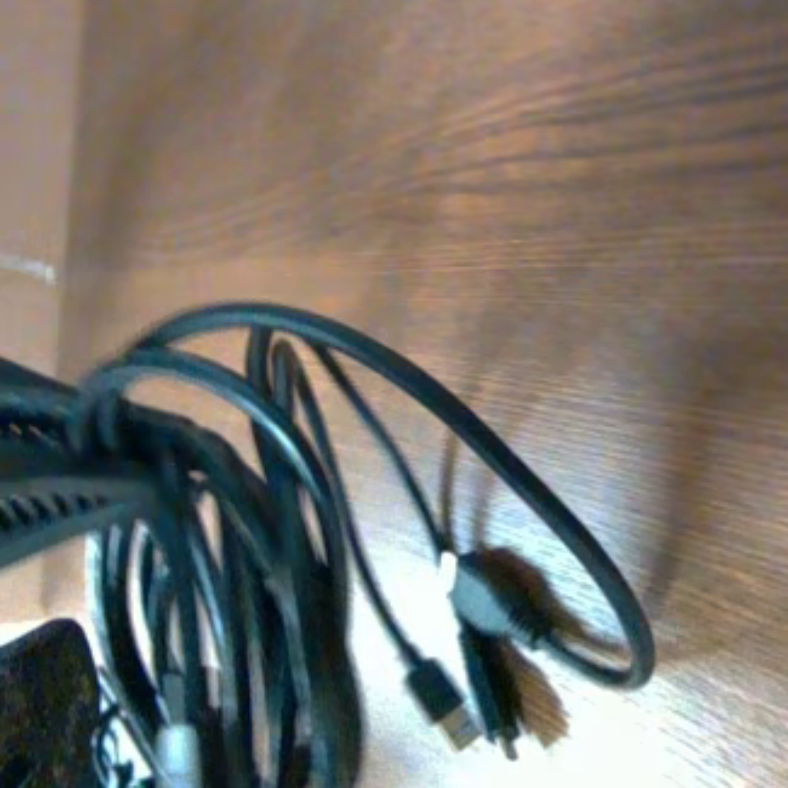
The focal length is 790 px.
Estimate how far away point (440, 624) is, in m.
0.300
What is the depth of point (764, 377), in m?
0.198
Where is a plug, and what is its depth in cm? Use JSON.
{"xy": [427, 682], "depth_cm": 28.9}
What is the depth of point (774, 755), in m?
0.191
